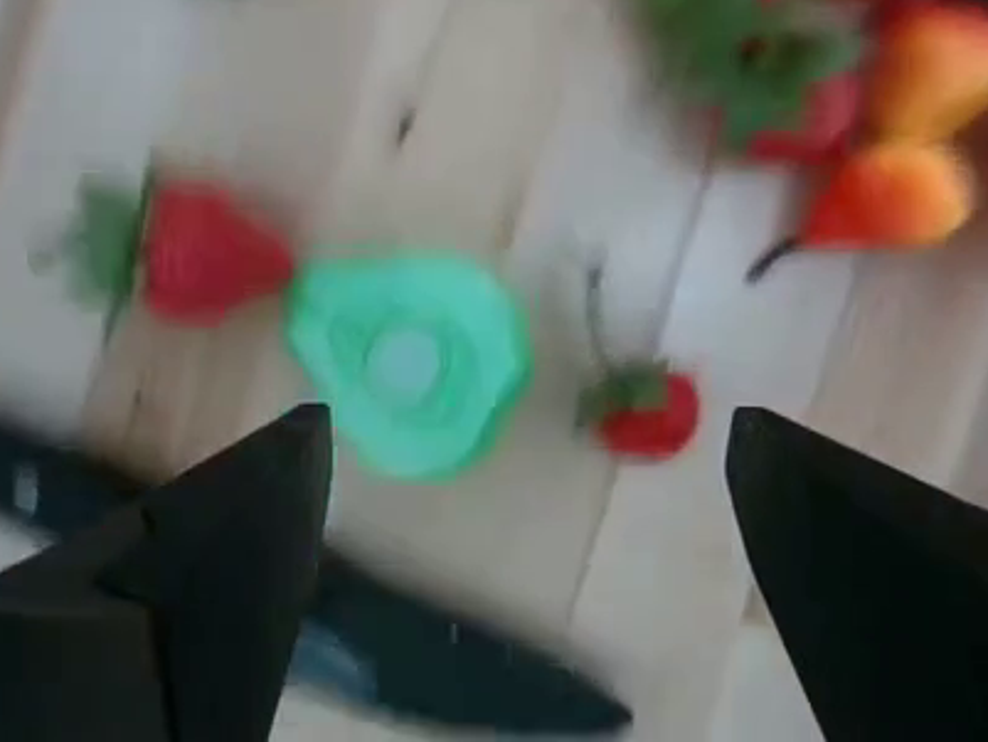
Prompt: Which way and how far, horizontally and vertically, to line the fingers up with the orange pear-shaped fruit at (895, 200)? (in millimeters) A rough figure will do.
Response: Roughly 88 millimeters to the right and 14 millimeters up.

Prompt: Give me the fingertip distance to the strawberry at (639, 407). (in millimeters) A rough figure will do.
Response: Close to 88 millimeters.

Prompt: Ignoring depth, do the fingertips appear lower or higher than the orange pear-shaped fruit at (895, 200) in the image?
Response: The fingertips are lower in the image.

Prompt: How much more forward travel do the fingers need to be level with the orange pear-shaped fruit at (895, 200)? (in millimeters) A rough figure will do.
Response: 81 millimeters along the approach axis.

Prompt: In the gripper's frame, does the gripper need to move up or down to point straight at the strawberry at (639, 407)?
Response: To aim directly at the strawberry at (639, 407), the end effector must shift, in its own frame, down.

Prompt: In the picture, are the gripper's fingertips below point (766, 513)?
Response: No.

